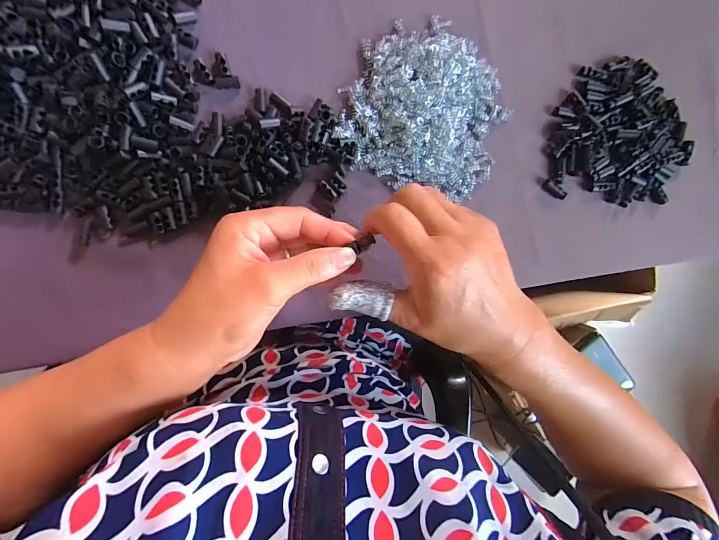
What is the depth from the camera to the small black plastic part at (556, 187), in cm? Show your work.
Edge pixels: (542, 181), (567, 196)
Actual span parallel to the image plane ≈ 2.7 cm
Span in the image = √((567 − 542)² + (196 − 181)²) = 29 px
Focal length ≈ 350 px
Depth = focal length × actual span ÷ span in the image = 350 × 2.7 ÷ 29 = 32.6 cm
